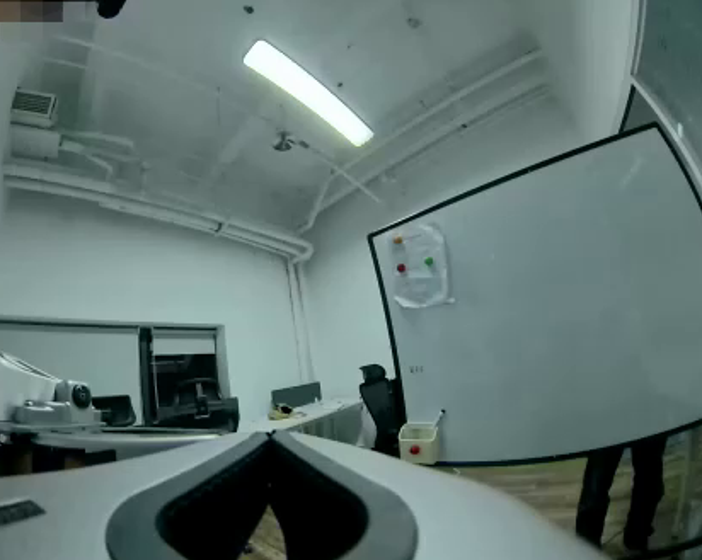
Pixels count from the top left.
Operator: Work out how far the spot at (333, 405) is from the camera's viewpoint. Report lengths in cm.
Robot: 271.2 cm
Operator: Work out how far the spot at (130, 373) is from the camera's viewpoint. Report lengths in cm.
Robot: 161.8 cm
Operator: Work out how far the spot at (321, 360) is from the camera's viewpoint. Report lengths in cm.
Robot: 337.6 cm
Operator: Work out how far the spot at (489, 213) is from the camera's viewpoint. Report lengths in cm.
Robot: 87.8 cm
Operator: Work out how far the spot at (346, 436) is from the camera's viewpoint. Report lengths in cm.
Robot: 306.5 cm
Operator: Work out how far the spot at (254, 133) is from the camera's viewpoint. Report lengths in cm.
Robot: 238.0 cm
